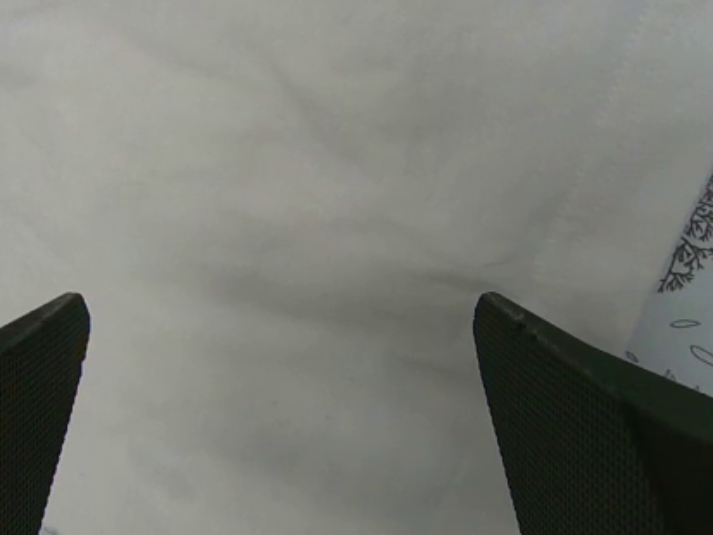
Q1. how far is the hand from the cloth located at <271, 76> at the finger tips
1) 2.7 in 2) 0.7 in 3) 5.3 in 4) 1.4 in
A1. 1

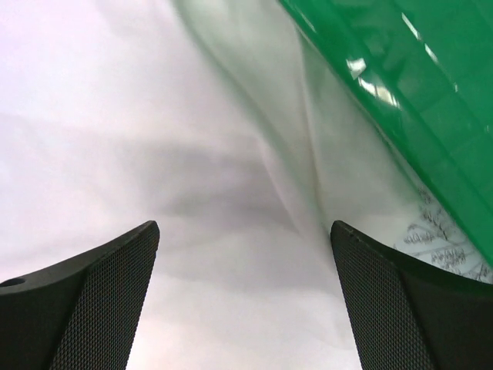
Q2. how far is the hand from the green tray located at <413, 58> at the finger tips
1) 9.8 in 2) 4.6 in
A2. 2

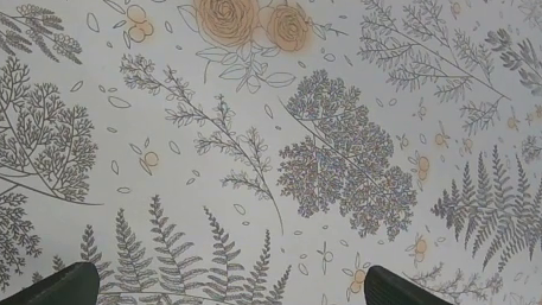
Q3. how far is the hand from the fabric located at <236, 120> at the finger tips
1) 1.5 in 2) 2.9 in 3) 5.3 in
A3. 3

